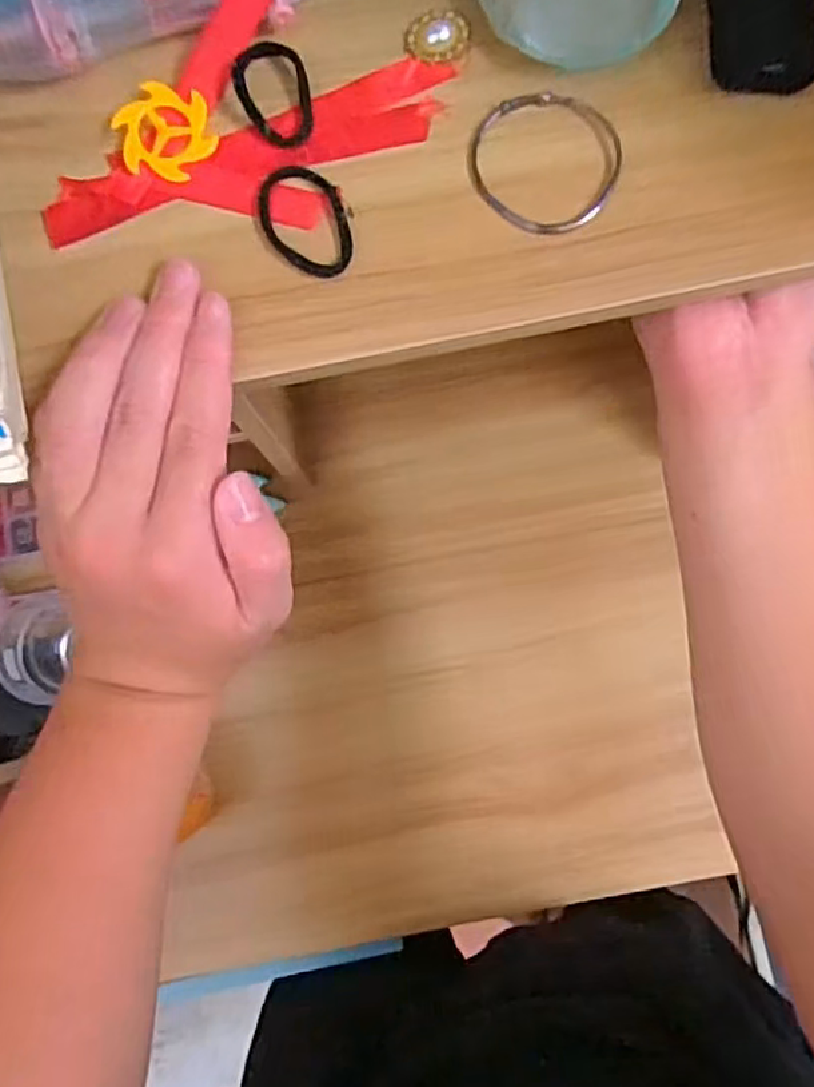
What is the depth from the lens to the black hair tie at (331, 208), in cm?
32.4
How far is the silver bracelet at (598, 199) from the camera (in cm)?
32.5
